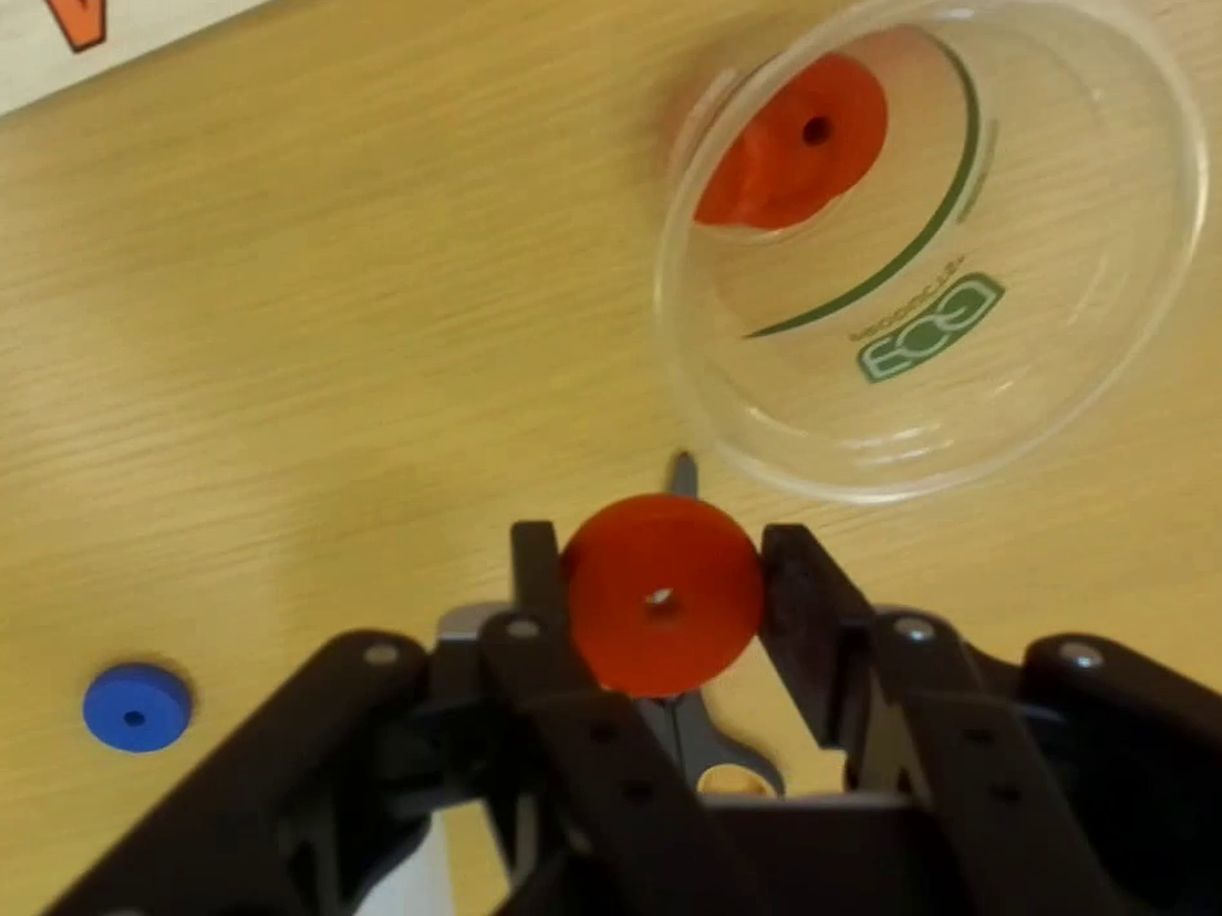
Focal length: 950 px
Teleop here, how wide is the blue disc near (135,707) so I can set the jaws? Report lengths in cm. ~4.0 cm.
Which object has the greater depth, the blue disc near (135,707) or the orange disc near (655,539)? The blue disc.
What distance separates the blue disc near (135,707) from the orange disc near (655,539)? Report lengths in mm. ~258 mm.
